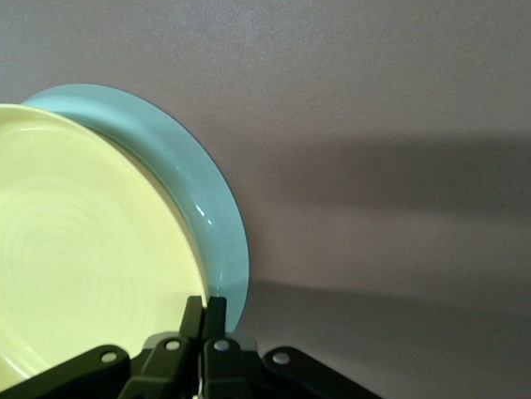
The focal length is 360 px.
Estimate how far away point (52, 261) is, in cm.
20.1
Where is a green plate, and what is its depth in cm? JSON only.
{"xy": [203, 196], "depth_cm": 17.2}
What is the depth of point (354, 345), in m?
0.173
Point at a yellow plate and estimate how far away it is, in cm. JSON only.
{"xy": [42, 253], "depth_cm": 20.1}
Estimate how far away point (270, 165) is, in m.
0.163
